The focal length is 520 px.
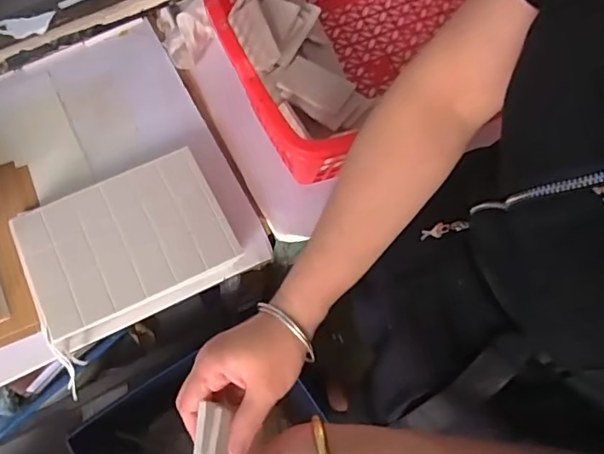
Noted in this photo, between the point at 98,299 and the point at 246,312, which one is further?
the point at 246,312

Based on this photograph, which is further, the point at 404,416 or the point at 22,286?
the point at 22,286

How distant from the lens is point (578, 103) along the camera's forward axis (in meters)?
0.272

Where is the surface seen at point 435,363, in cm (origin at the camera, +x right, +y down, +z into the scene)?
(10.9, 11.5, 45.9)

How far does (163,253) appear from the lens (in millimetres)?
607

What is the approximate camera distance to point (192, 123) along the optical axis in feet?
2.351

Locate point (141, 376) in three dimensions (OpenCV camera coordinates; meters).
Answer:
(-0.380, 0.354, 1.185)

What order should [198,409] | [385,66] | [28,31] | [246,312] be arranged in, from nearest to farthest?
1. [198,409]
2. [28,31]
3. [385,66]
4. [246,312]

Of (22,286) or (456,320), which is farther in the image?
(22,286)

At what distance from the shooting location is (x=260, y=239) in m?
0.675

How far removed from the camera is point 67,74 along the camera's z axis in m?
0.722

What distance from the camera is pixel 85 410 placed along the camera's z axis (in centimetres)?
114.2

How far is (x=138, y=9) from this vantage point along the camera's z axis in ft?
2.436

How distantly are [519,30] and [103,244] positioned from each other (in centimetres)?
46.7

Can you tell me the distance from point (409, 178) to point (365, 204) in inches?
1.50

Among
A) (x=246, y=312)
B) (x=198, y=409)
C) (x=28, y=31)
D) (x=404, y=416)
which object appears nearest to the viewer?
(x=198, y=409)

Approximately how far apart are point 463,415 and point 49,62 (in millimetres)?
681

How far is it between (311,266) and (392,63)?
1.600 feet

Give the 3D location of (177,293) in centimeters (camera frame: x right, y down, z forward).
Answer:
(-15.4, 8.2, 62.4)

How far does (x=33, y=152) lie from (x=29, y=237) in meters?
0.159

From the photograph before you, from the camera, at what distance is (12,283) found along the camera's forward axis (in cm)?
60.9

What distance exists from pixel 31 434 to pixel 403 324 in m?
0.986

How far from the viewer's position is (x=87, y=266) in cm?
58.1
